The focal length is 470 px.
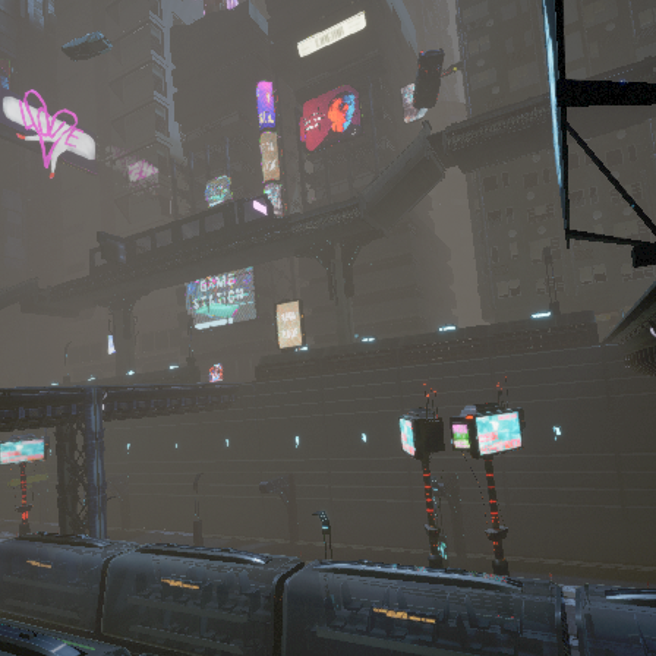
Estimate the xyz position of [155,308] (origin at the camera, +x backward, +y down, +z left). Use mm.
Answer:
(-63175, -2475, 22973)

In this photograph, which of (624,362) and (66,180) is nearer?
(624,362)

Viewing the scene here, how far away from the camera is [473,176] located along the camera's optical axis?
1649 inches

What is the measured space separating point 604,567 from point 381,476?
1346 centimetres

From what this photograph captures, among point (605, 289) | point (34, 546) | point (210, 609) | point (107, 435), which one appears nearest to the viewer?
point (210, 609)

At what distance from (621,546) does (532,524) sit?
14.8 feet

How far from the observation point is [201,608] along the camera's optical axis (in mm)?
16295

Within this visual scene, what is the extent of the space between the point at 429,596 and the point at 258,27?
59.9 metres

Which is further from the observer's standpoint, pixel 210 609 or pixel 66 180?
pixel 66 180

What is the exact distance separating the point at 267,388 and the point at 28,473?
1269 inches

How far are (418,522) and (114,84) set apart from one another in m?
74.9

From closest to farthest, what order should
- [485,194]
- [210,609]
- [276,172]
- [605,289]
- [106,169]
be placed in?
[210,609] → [605,289] → [485,194] → [276,172] → [106,169]

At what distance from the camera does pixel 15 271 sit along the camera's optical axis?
76.5 metres

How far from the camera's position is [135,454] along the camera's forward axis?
140 feet

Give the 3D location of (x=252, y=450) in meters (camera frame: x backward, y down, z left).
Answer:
(-36.58, 9.74, 5.94)

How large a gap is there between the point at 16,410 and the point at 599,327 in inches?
1521

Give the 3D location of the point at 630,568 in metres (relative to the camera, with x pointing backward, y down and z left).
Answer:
(-23.88, 12.76, -15.98)

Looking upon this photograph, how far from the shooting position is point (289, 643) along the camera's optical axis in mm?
14053

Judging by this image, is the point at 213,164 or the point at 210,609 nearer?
the point at 210,609

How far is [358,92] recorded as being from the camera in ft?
148

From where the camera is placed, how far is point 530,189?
39379mm

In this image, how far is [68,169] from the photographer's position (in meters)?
75.4

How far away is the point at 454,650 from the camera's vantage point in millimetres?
12303
